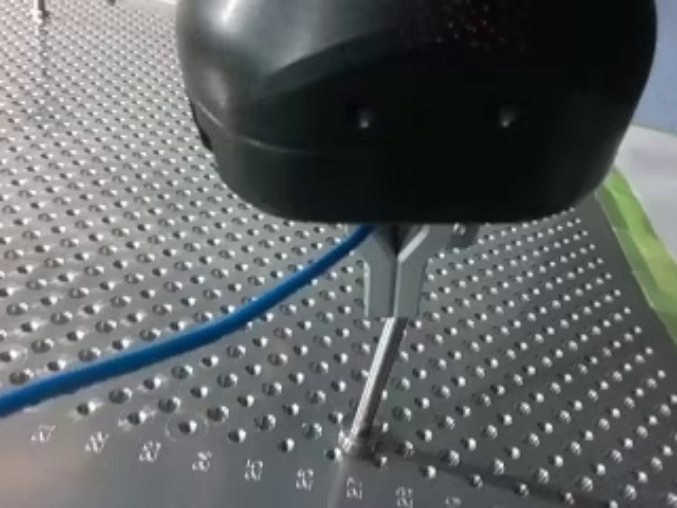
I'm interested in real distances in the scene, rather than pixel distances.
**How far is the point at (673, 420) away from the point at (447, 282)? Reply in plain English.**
Close to 14.1 cm.

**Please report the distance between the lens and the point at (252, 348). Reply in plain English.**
30.5 cm from the camera.

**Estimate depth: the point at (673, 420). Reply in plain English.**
The point at (673, 420) sits about 32.5 cm away.

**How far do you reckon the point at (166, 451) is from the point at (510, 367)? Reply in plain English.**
Around 18.0 cm.

